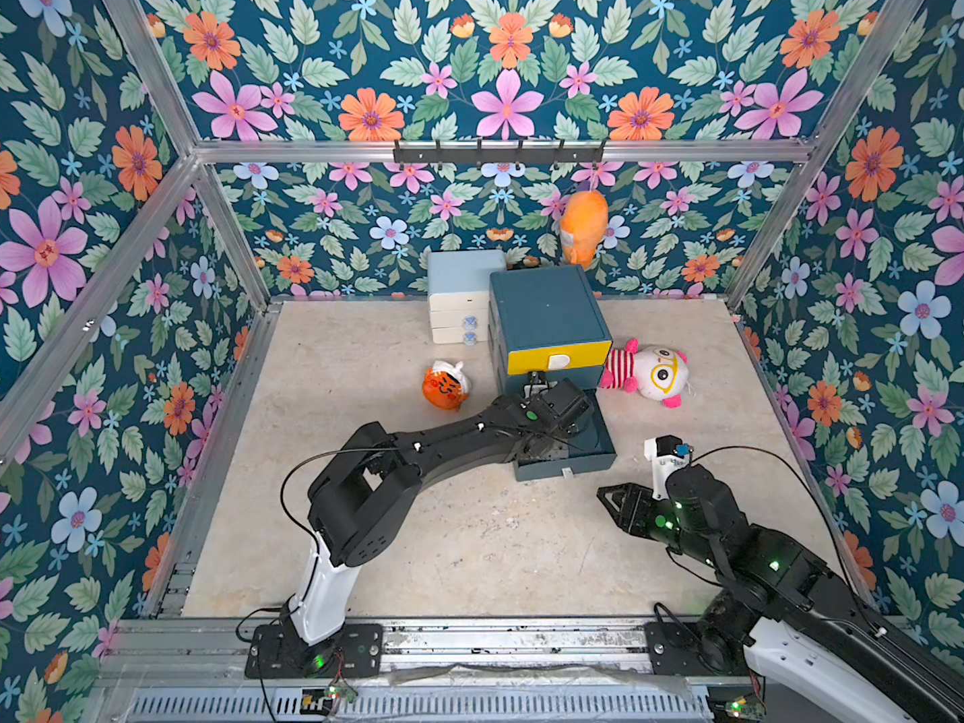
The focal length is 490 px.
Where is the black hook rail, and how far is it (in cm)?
(438, 155), 93.8 cm
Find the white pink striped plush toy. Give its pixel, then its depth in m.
(662, 374), 0.991 m
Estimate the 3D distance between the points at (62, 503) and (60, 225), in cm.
38.6
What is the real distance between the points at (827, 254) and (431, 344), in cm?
81.4
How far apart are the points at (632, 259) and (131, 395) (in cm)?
106.3
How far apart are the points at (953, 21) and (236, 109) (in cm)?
113.3
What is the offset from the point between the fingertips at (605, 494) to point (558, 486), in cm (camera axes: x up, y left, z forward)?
-3.0, 4.7, 14.7
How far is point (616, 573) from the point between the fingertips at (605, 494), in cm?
16.1
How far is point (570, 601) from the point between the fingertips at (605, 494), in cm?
18.9
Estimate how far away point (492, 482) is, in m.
0.92
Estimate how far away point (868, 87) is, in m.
0.84
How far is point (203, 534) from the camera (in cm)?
87.5
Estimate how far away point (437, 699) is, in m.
0.72
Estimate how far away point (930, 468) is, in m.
0.75
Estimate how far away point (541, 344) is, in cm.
84.0
